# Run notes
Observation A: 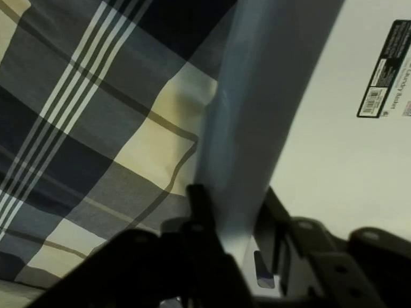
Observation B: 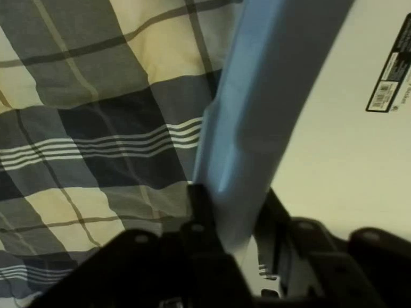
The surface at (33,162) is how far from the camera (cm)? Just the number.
58.8
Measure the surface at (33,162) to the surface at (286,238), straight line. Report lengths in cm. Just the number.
54.5
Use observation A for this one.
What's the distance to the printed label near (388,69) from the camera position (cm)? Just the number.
39.9
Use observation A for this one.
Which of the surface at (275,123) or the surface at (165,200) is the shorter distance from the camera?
surface at (275,123)
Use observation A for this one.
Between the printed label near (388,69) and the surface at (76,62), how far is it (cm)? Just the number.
30.3
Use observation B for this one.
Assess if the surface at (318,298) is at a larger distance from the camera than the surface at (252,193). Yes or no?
no
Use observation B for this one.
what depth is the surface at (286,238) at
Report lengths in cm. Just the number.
13.0
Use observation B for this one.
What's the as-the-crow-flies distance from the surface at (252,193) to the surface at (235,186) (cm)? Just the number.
0.7
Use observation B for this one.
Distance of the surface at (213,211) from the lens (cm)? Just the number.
15.3
